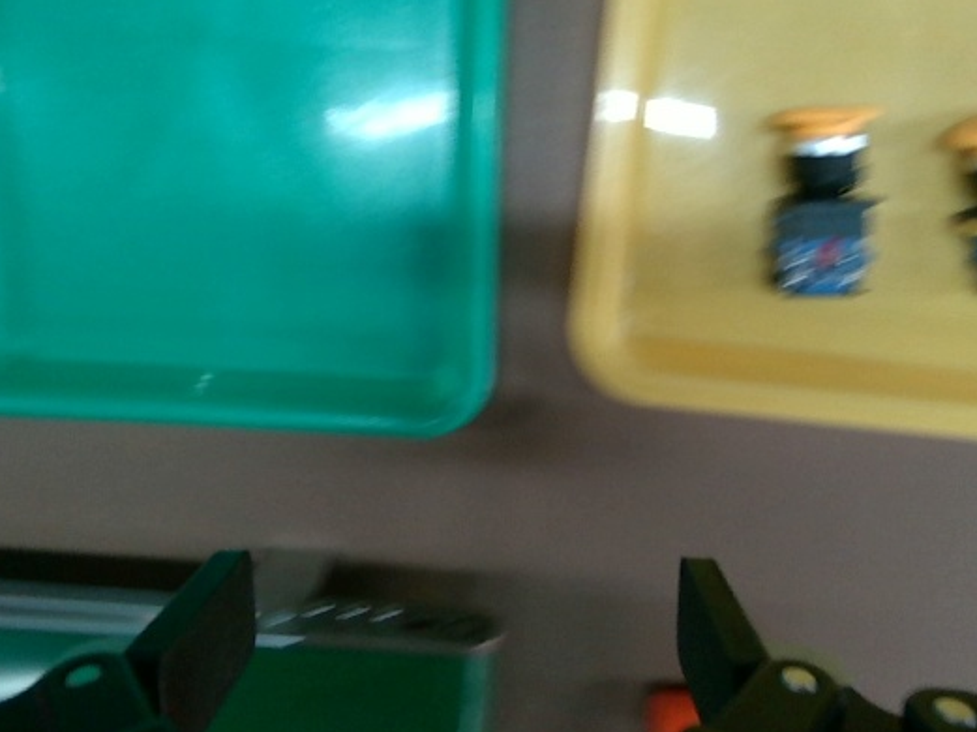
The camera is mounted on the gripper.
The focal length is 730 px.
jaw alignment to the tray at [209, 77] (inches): left 5 / up 6
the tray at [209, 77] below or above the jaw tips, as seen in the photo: above
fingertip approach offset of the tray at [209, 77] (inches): 7
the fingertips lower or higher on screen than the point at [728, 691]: higher
